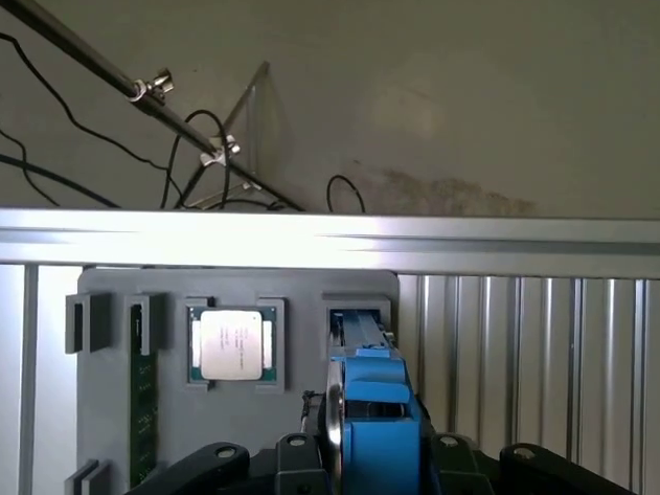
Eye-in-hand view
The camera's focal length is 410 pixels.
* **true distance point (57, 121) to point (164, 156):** 32.7 cm
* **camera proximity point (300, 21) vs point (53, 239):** point (53, 239)
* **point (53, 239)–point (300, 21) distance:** 106.6 cm
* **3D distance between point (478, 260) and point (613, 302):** 9.3 cm
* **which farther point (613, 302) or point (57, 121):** point (57, 121)
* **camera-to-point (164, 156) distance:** 113.4 cm
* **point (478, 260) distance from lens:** 26.8 cm
